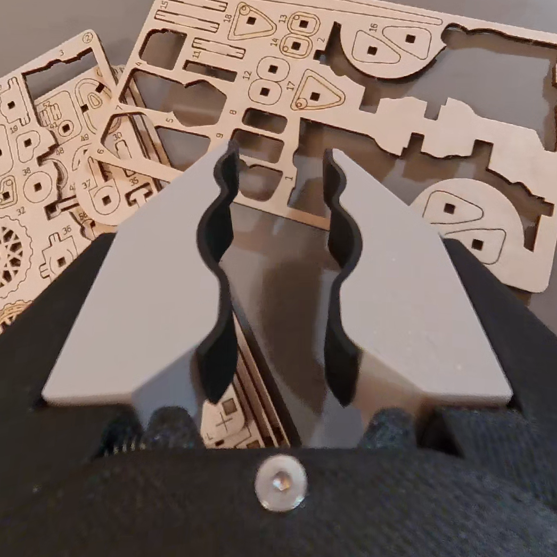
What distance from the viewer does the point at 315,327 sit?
0.157 meters

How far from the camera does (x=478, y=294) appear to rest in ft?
0.267

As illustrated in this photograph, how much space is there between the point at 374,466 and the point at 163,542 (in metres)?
0.025

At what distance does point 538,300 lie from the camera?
141 mm

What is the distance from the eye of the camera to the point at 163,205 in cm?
10.2

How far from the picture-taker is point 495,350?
73mm

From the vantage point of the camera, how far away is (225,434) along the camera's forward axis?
153 millimetres

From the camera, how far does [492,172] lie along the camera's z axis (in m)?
0.141

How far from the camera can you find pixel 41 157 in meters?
0.169

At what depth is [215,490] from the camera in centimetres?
5.6

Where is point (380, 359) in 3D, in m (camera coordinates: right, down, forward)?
(0.016, 0.012, 0.072)

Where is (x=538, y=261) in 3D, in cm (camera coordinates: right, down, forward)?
(8.4, -0.7, 13.7)

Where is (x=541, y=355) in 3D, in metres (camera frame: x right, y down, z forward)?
(0.043, 0.011, 0.072)
